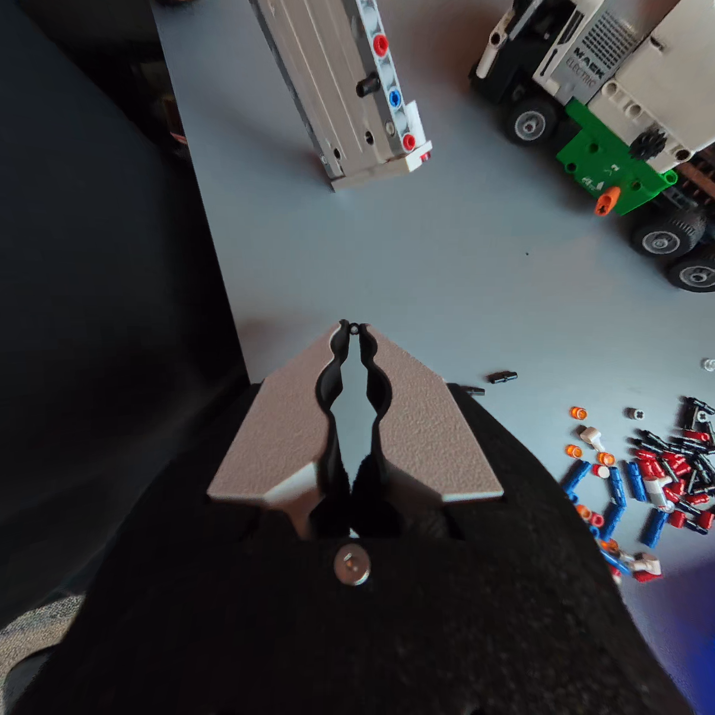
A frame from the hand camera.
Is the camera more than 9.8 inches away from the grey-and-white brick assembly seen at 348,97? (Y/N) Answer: N
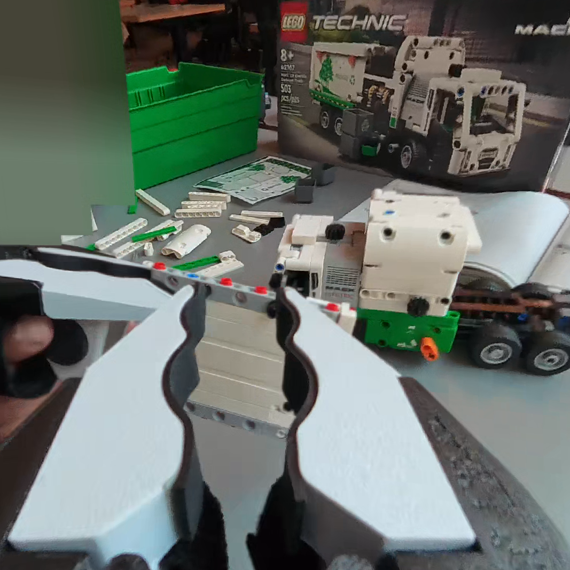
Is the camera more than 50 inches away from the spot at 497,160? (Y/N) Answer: N
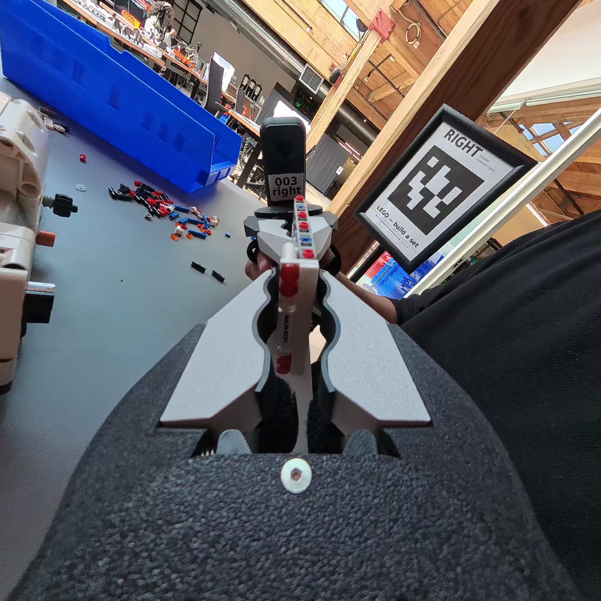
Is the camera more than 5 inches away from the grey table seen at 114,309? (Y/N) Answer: Y
